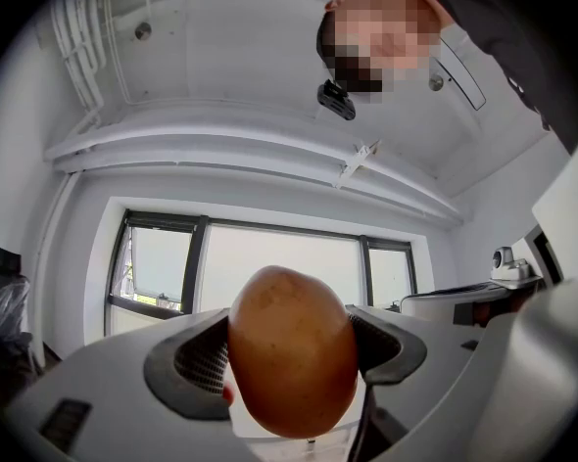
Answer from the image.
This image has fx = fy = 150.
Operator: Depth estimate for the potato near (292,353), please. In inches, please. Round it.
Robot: 2 inches
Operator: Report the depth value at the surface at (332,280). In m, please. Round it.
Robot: 1.40 metres
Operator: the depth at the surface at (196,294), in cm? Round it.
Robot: 101 centimetres
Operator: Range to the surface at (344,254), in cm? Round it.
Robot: 154 centimetres
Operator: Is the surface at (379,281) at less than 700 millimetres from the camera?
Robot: nope
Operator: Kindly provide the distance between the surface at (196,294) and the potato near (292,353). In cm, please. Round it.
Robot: 129 centimetres
